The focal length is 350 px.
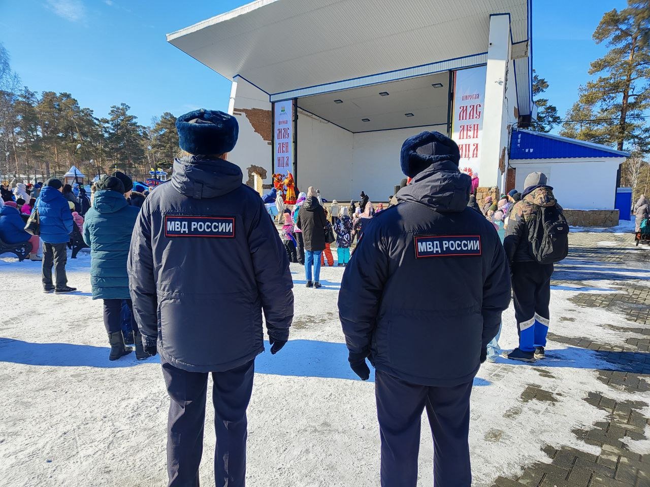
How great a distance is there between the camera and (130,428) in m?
2.40

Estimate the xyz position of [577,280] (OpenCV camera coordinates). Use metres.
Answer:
(4.99, 0.73, 6.95)

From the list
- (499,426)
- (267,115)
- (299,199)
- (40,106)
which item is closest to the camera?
(499,426)

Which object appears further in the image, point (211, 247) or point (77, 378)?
point (77, 378)

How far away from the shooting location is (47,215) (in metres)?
5.21

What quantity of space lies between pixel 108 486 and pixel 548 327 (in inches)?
174

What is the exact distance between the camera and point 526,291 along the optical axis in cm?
344

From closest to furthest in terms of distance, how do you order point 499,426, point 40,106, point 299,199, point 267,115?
point 499,426
point 299,199
point 267,115
point 40,106

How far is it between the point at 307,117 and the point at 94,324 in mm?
21739

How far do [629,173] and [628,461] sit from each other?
153 feet

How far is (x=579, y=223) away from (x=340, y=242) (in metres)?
16.3

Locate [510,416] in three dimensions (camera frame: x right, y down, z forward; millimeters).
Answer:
(1367, 1281, 2592)

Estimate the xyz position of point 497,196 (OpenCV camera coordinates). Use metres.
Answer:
(4.90, -1.35, 9.95)

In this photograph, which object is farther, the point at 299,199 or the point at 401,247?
the point at 299,199

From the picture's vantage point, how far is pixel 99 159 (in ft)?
127

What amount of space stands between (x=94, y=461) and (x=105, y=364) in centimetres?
142

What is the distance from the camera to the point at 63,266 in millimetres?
5500

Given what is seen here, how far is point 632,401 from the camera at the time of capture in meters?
2.80

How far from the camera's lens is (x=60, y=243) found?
17.7 ft

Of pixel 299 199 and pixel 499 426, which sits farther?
pixel 299 199

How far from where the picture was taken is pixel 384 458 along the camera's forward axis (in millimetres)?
1637

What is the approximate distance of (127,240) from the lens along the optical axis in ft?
11.2

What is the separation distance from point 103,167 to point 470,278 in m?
48.1
